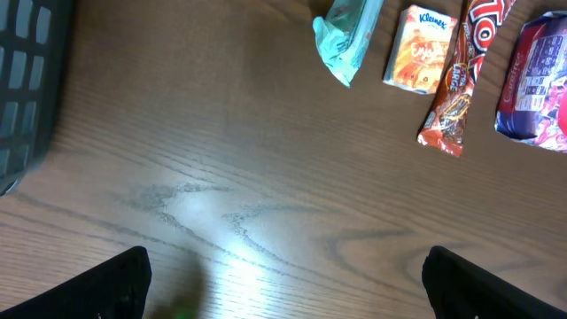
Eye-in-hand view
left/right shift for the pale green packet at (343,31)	Right: 2.1 in.
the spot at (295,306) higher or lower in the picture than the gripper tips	Lower.
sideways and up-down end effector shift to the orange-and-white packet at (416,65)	Right: 5.0 in / up: 1.3 in.
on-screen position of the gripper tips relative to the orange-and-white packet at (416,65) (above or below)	Below.
